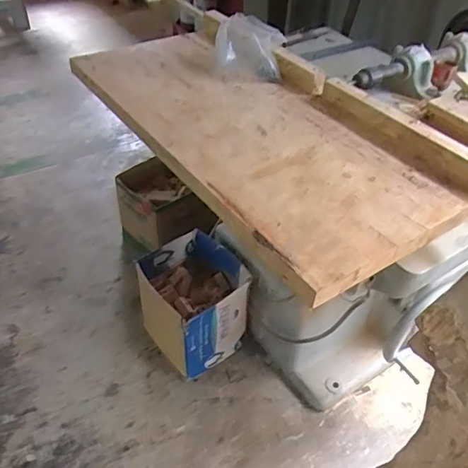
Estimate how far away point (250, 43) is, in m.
1.17
